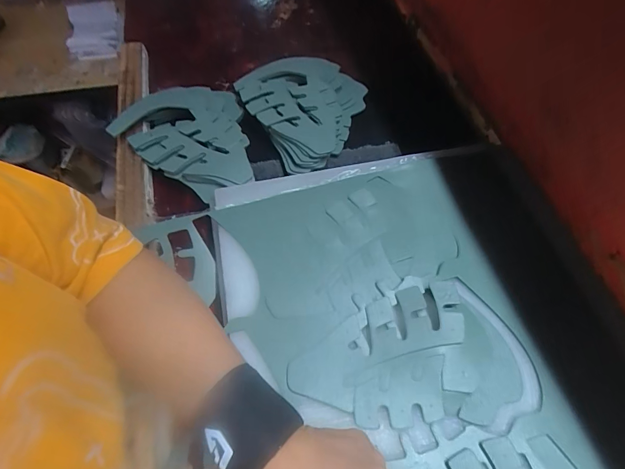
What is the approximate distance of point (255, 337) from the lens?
313mm

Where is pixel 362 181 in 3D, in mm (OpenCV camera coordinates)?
(54, -57, 394)

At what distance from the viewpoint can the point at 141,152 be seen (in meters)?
0.444

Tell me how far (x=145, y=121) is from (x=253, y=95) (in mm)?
145

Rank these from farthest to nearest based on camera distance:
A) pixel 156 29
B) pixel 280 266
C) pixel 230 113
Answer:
1. pixel 156 29
2. pixel 230 113
3. pixel 280 266

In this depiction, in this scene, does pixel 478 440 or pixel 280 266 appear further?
pixel 280 266

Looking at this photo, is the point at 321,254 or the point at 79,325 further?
the point at 321,254

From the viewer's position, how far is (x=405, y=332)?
1.004 ft

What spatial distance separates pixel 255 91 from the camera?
48.3 cm

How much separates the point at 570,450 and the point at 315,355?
20.0cm

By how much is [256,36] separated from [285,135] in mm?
232

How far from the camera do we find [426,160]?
0.411 meters

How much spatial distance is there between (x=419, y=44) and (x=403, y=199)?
0.707 ft

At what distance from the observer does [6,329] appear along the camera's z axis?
18.4 cm

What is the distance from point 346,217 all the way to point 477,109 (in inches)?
6.53

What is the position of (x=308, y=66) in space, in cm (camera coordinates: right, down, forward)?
(-0.5, -22.6, 49.2)

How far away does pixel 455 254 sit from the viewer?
352 mm

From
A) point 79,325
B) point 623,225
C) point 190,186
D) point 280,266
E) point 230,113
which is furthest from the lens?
point 230,113

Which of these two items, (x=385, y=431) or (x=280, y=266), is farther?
(x=280, y=266)

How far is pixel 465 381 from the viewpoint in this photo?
285 millimetres

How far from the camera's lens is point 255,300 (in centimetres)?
33.0

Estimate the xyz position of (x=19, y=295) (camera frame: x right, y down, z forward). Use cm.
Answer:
(-15.7, 3.3, 19.6)

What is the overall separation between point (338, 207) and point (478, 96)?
171mm
